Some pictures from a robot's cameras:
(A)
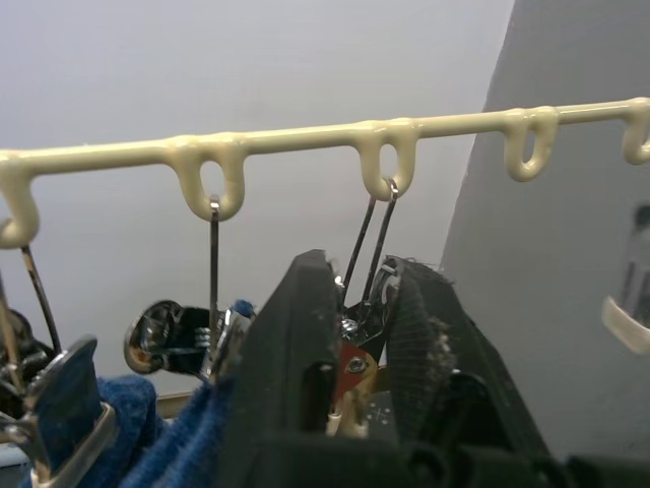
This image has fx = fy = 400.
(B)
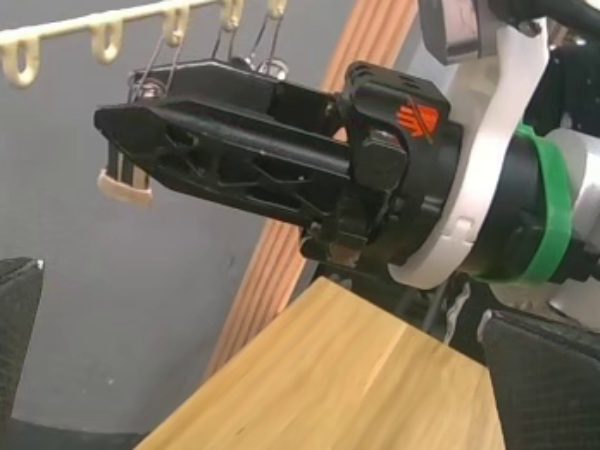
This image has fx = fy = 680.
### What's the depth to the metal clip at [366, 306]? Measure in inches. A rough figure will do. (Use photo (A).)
Approximately 4 in.

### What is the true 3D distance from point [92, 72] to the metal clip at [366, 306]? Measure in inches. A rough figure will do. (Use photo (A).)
Approximately 29 in.

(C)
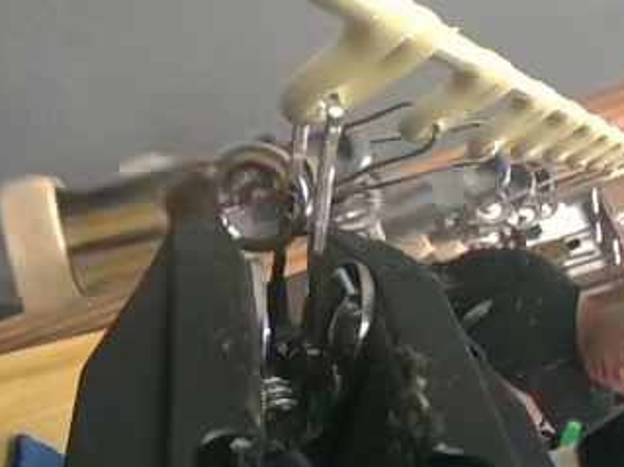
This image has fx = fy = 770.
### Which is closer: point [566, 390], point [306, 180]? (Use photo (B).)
It's point [566, 390].

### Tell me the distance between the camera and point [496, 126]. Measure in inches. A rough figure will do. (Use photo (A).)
5 in, roughly.

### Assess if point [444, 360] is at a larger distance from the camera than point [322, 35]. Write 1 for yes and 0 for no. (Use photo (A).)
0

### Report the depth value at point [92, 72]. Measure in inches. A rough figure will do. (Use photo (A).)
Depth: 26 in.

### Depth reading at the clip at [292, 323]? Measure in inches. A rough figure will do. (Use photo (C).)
I'd say 4 in.

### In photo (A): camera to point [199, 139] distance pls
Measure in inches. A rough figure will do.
4 in or so.

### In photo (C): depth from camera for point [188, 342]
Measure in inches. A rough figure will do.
Roughly 3 in from the viewpoint.

